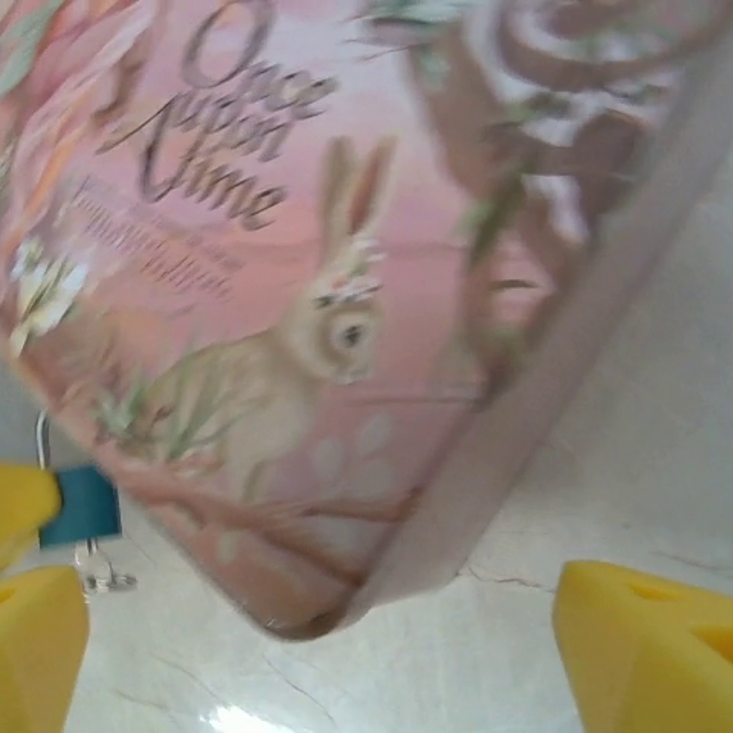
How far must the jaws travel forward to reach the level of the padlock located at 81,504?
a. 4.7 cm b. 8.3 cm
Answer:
b.
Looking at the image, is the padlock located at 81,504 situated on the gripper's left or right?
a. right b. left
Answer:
b.
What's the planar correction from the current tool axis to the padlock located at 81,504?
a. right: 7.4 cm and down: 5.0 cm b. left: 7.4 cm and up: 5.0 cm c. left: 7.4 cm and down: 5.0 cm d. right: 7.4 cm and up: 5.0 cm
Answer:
c.
